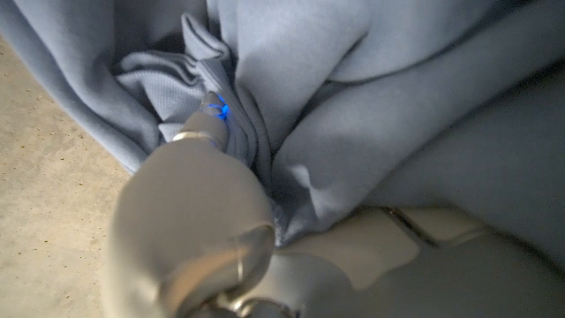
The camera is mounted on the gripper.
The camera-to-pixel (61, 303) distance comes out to 25.8 inches.
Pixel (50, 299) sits 25.1 inches from the camera.
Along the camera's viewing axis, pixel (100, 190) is 25.8 inches out.
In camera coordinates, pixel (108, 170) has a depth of 25.8 inches.
